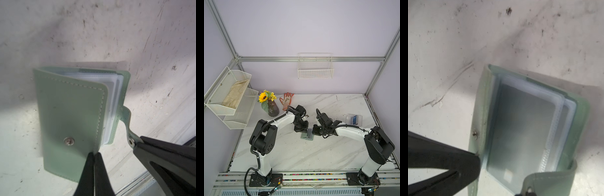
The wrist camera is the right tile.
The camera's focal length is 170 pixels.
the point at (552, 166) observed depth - 5.1in
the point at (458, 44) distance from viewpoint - 7.6in
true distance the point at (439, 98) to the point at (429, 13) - 3.8in
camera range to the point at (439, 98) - 8.7in
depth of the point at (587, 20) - 4.5in
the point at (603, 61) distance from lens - 4.3in
